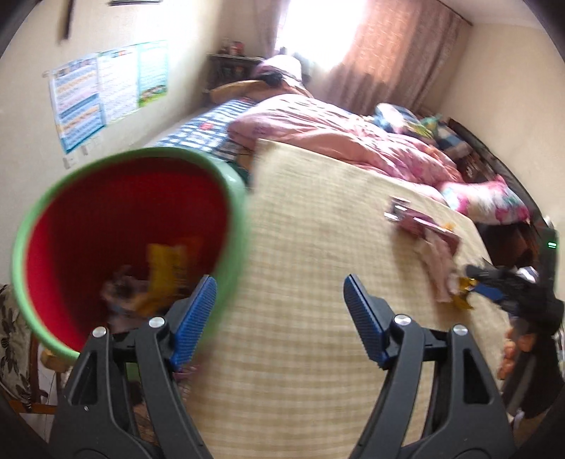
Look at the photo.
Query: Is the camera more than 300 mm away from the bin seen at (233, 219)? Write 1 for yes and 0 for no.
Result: 0
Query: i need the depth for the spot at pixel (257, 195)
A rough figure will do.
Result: 275 mm.
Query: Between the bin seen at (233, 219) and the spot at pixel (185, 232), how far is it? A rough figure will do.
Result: 150 mm.
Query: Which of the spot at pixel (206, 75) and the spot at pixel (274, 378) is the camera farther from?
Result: The spot at pixel (206, 75).
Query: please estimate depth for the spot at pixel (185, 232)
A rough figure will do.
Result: 278 mm.
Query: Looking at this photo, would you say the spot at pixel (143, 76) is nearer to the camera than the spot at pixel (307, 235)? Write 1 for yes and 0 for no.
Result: 0
